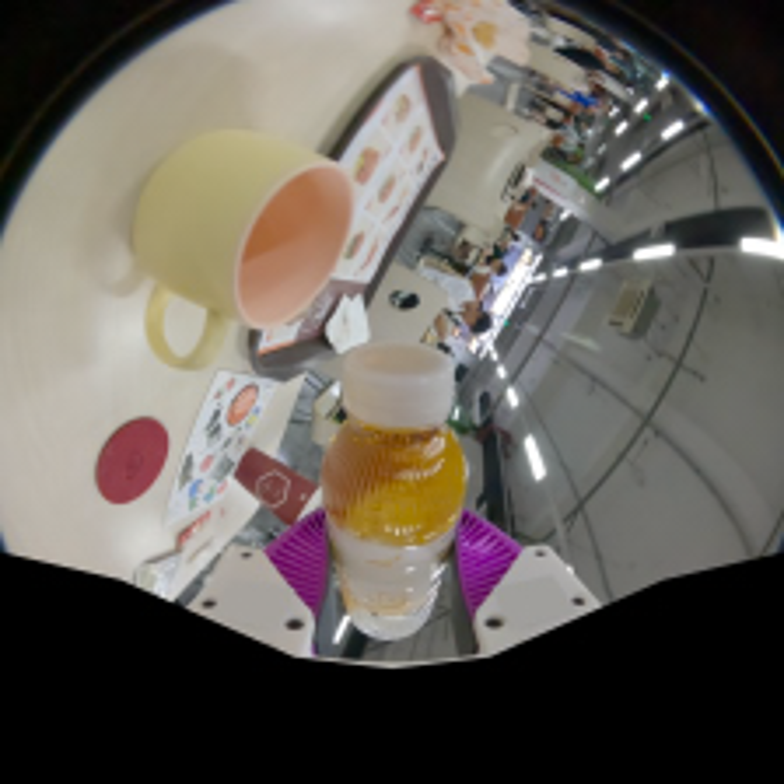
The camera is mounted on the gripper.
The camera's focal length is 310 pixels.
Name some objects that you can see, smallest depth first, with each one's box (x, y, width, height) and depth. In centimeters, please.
yellow mug: [133, 130, 221, 238]; 8.5 cm
sticker sheet: [164, 371, 112, 154]; 31.6 cm
dark red card: [234, 448, 84, 77]; 40.3 cm

